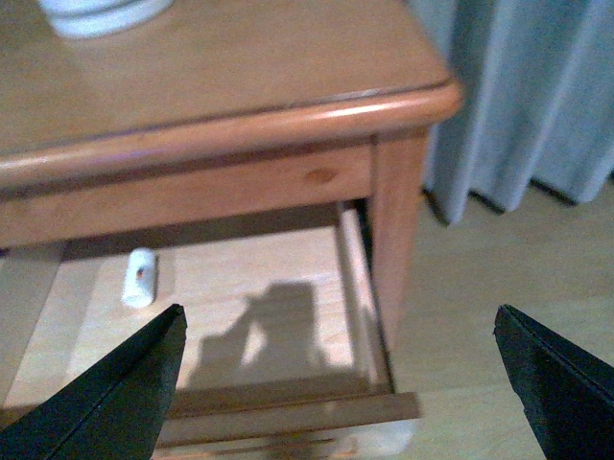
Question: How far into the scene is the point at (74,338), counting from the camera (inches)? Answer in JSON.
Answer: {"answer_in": 15.2}

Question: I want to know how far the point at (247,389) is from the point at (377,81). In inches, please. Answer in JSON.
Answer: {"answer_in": 10.7}

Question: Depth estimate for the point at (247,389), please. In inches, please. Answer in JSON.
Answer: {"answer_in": 13.3}

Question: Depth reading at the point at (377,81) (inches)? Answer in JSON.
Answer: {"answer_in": 8.5}

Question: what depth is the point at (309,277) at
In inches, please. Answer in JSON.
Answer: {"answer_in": 15.6}

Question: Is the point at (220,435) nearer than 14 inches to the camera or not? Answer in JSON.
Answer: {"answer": true}

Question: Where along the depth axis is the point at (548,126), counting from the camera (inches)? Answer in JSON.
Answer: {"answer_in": 24.6}

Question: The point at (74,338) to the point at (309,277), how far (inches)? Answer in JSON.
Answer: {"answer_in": 9.8}

